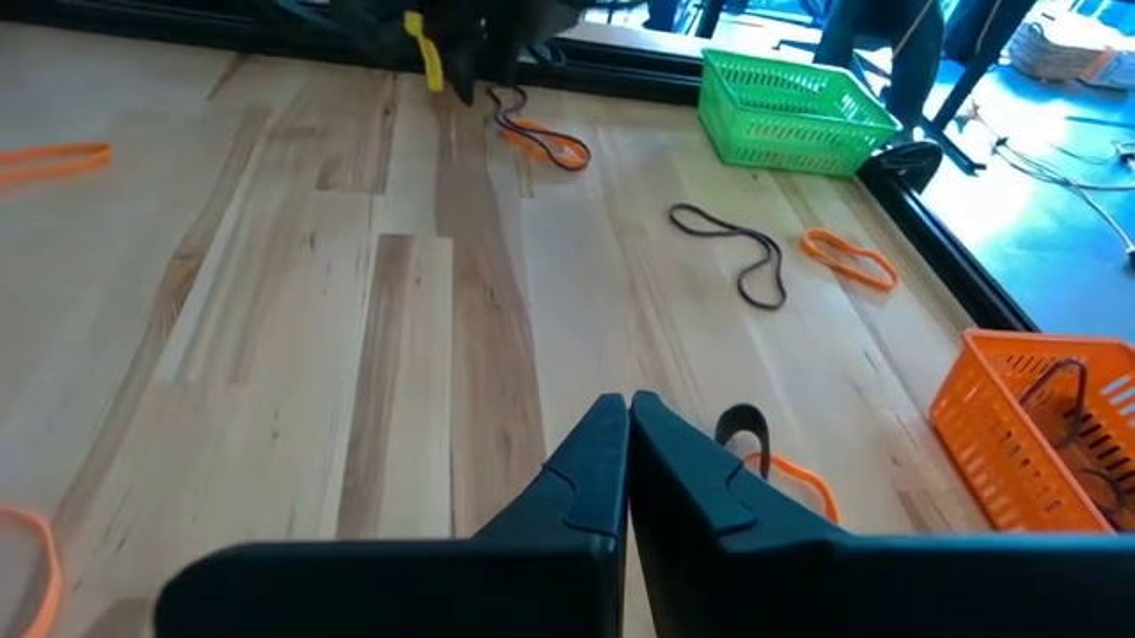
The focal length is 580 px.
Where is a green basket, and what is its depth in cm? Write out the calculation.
Pixel: (793, 117)
Edges: (699, 103), (893, 131)
Apparent size = √((893 - 699)² + (131 - 103)²) = 196 px
Physical size ≈ 16.3 cm
Depth = focal length · physical size / apparent size = 580 · 16.3 / 196 = 48.2 cm
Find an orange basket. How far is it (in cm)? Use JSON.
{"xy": [1047, 488], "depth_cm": 25.5}
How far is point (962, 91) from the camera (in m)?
2.82
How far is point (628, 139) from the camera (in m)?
0.49
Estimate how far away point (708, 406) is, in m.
0.31
